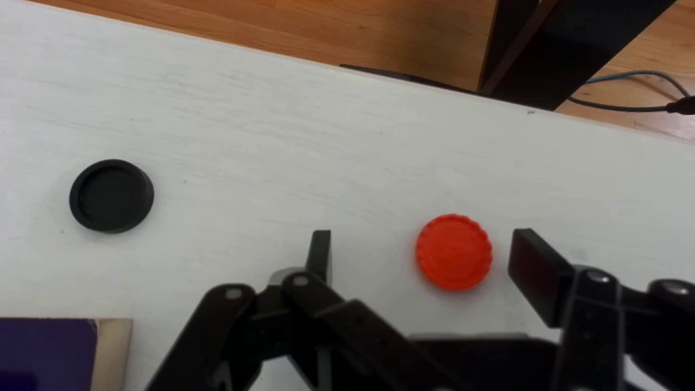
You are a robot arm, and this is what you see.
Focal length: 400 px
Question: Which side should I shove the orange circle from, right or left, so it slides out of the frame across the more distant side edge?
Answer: right

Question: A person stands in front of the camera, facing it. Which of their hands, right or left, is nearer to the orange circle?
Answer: left

